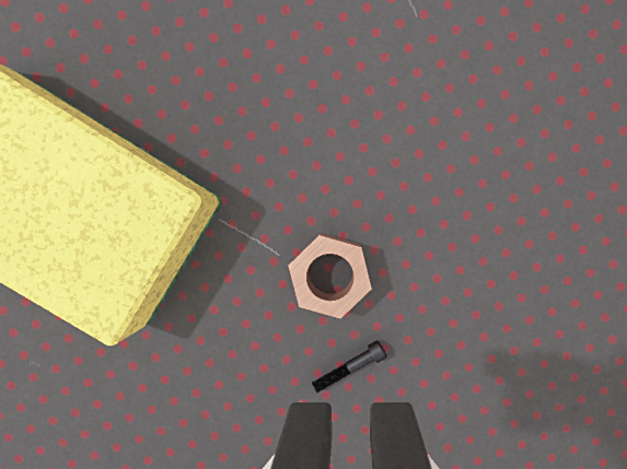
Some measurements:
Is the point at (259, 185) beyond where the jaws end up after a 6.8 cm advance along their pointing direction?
yes
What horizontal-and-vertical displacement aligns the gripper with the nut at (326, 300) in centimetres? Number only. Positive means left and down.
(1.0, -0.9)
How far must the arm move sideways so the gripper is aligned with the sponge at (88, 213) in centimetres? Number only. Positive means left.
10.0
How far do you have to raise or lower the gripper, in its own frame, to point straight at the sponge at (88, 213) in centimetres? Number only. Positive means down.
-4.6
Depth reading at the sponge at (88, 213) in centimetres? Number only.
17.6
